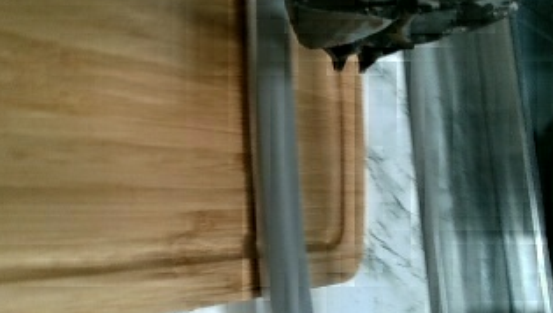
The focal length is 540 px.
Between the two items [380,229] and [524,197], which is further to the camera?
[524,197]

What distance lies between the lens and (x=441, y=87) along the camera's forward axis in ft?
1.128

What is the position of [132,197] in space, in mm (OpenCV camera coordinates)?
(-45, 13, 170)

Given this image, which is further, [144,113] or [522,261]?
[522,261]

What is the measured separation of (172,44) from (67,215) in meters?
0.071

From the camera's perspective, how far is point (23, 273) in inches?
5.64

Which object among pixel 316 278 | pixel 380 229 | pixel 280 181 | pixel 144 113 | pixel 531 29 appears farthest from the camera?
pixel 531 29

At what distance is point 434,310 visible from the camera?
1.044 ft

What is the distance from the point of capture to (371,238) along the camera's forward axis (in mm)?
288

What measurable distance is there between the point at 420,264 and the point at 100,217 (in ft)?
0.693

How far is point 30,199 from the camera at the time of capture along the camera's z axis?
5.81 inches

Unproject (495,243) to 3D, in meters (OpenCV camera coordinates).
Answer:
(0.129, 0.051, 0.324)

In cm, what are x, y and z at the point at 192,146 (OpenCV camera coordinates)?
(-3.0, -0.3, 18.9)

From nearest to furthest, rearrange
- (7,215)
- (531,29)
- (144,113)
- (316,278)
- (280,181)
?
(7,215) → (144,113) → (280,181) → (316,278) → (531,29)

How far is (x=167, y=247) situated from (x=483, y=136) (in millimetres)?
230

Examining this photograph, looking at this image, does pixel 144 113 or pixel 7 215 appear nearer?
pixel 7 215

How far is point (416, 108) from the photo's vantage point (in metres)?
0.340

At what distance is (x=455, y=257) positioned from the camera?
1.089 feet

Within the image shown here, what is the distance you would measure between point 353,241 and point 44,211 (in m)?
0.139

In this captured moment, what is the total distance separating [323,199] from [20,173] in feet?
0.419

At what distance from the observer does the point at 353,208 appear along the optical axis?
0.818 feet

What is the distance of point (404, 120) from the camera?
330mm

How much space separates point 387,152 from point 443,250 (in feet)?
0.244
